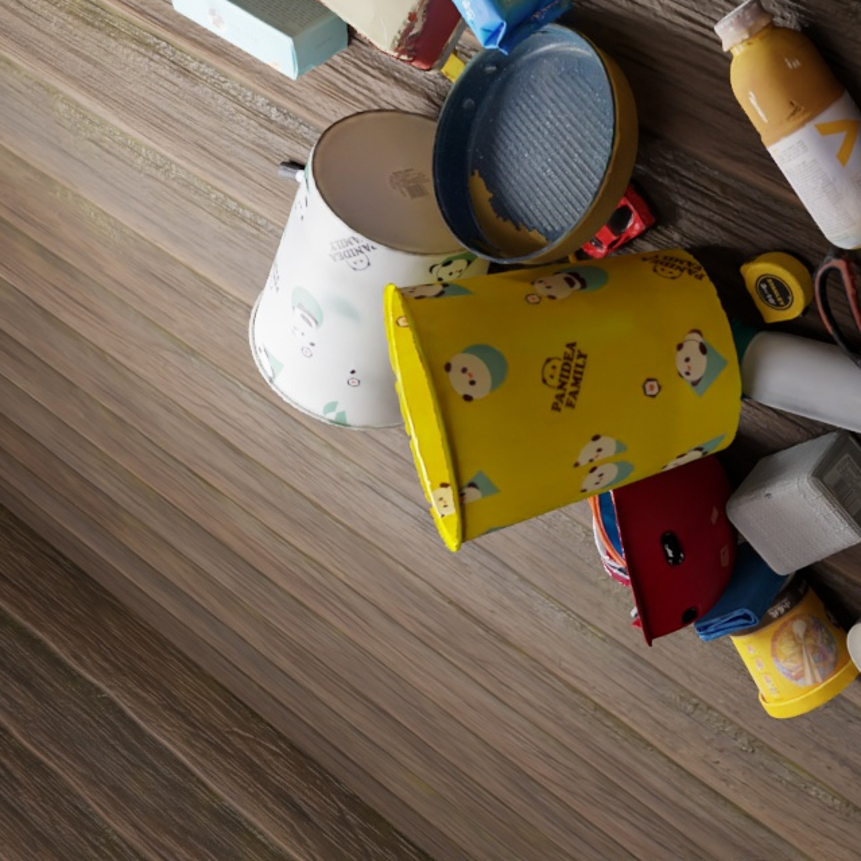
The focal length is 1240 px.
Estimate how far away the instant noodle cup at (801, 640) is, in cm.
126.4
